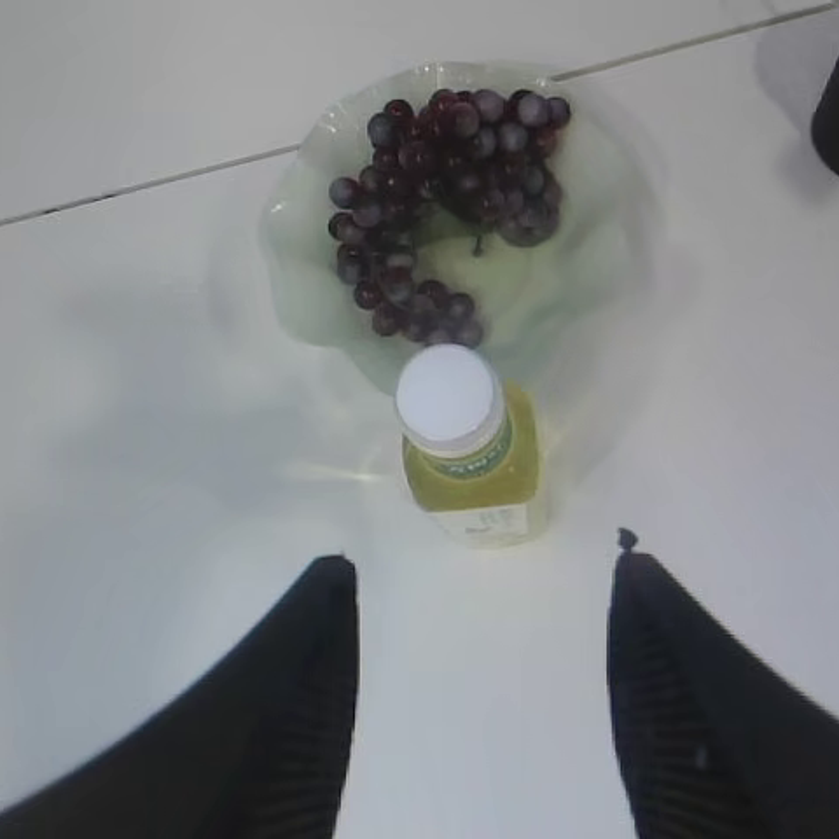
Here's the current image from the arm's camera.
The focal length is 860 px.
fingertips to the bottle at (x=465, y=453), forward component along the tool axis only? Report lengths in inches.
It's 7.7 inches.
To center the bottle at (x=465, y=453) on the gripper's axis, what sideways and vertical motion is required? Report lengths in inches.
You'd move 0.2 inches left and 2.6 inches down.
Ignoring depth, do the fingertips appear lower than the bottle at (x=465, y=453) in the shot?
Yes.
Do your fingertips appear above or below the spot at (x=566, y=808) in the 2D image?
In the 2D image, the fingertips are above the spot at (x=566, y=808).
